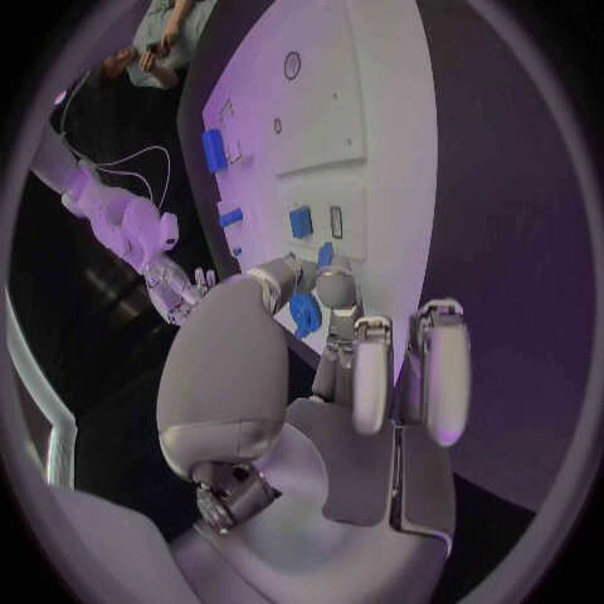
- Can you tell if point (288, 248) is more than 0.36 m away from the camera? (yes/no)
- no
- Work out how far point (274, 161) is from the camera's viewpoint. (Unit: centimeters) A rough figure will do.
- The camera is 16 cm from point (274, 161).
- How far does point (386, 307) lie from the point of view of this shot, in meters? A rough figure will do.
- Estimated at 0.15 m.
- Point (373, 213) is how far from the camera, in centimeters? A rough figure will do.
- About 12 cm from the camera.
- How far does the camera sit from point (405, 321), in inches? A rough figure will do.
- I'd say 6 in.
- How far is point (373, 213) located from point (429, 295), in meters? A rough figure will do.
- Estimated: 0.07 m.
